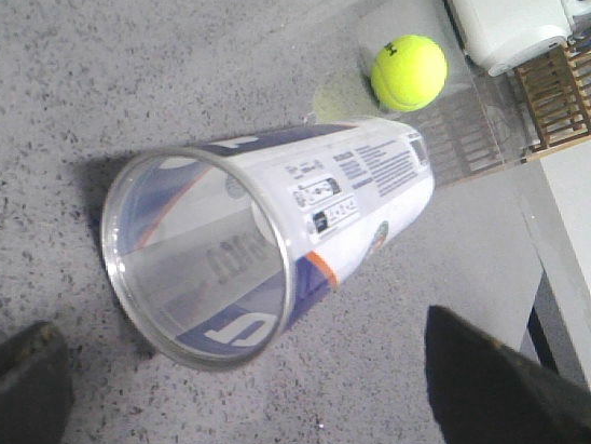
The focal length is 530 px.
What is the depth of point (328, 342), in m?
0.297
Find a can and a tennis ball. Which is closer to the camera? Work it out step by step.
Can: pixel (228, 249), depth ~ 24.8 cm
Tennis ball: pixel (410, 68), depth ~ 45.7 cm
Comparison: 24.8 < 45.7
Closer to the camera: can
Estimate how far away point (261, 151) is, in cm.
18.1
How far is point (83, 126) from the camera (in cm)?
20.3
